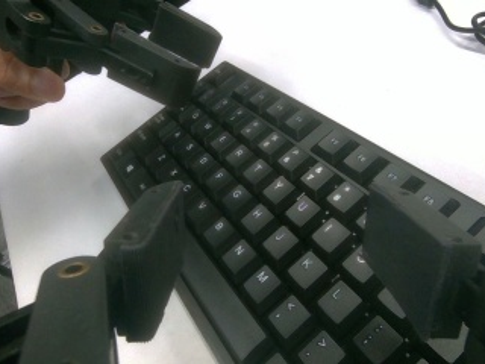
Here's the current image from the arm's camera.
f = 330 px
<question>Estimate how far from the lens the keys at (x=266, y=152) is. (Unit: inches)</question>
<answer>7.6</answer>
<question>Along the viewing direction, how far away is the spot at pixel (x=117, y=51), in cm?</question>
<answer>14.9</answer>
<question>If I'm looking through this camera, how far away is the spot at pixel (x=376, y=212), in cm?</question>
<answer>9.5</answer>
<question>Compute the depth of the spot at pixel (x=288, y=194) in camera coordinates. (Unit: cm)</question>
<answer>17.0</answer>
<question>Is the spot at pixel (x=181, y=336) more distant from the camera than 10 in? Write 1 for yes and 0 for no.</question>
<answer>0</answer>
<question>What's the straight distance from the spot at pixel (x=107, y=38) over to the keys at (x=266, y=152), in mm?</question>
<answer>99</answer>
